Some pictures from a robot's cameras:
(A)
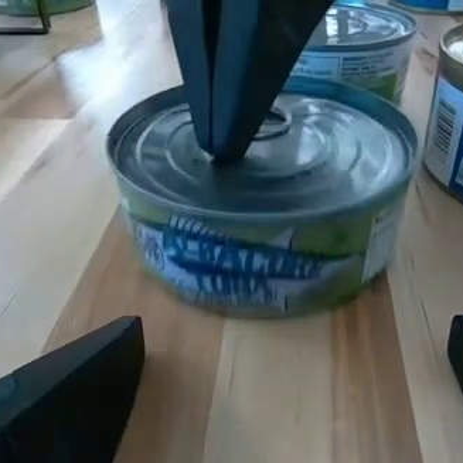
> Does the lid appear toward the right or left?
right
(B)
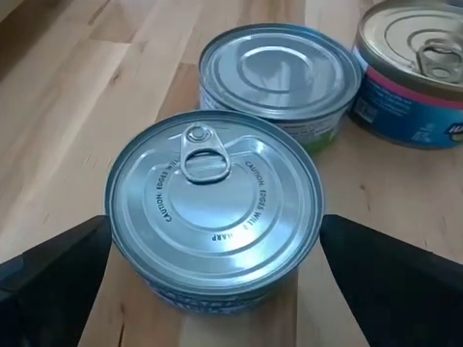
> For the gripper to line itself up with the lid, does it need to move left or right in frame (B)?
right
